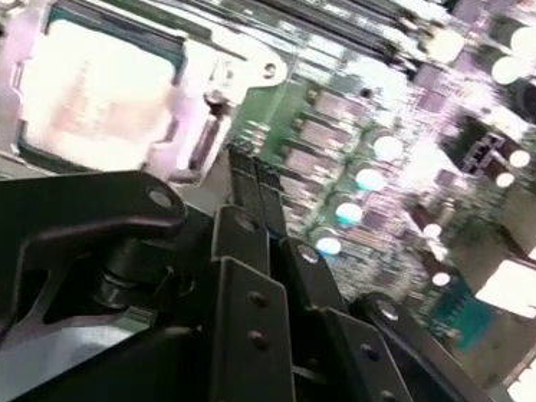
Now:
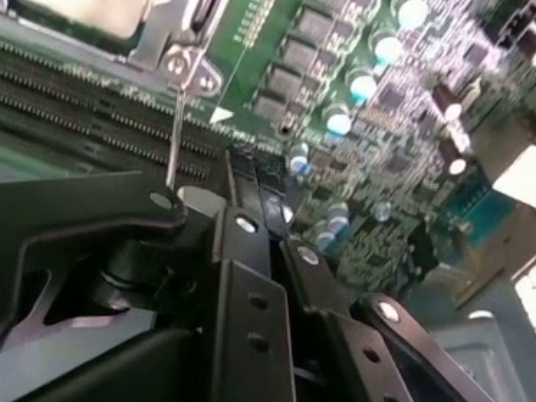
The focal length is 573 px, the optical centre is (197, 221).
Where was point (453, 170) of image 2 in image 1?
[437, 281]
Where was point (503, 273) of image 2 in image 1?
[495, 378]
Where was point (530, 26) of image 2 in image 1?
[492, 154]
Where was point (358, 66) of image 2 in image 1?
[342, 193]
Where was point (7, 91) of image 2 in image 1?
hidden
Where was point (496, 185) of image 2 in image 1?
[479, 295]
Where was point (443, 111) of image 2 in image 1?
[422, 228]
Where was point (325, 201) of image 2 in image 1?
hidden
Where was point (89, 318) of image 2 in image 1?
on the gripper
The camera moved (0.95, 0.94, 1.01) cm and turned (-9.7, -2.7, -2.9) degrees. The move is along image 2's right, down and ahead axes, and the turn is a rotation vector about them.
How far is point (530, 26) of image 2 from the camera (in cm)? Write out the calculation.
In image 1: (492, 154)
Lens distortion: too large to triangulate
Estimated depth ~ 16.1 cm
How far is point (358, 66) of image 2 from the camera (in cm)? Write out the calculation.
In image 1: (342, 193)
Lens distortion: small
Corrected for the turn = (342, 193) rotated by (9.7, 2.7, 2.9) degrees = (379, 101)
Parallax in y = 101 - 66 = 35 px
Pixels from centre = 101 - 221 = -120 px
Depth = (focal length * move down - pixels from centre * move ahead) / parallax = (573 * 0.94 - (-120) * 1.01) / 35 = (538.62 - (-121.2)) / 35 = 659.82 / 35 = 18.9 cm
